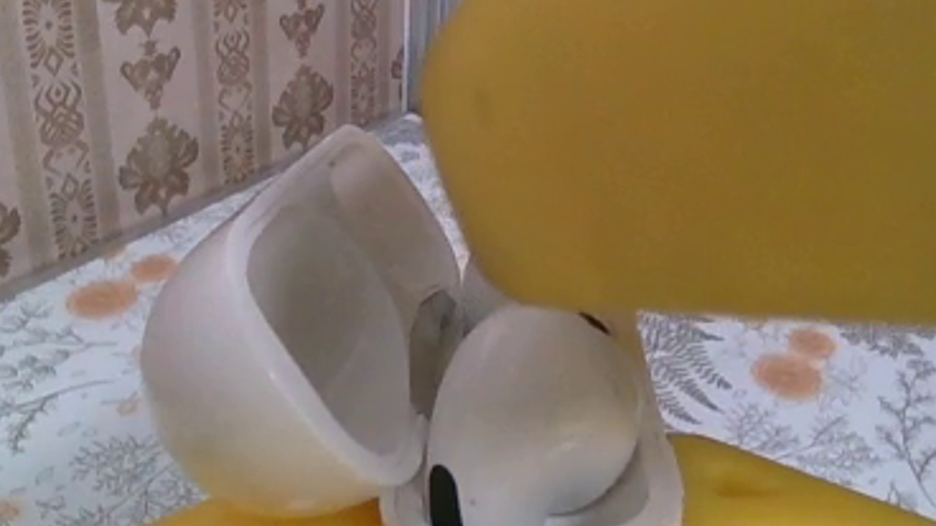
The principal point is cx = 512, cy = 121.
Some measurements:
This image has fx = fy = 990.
### How many centimeters is the lid from the camera along each axis? The axes are x right, y down, z forward; give signed x, y, z.
(-1.5, 1.4, 5.9)

### in camera coordinates (x right, y down, z forward), what is the position of the earbud? use centimeters.
(0.2, 2.0, 6.7)

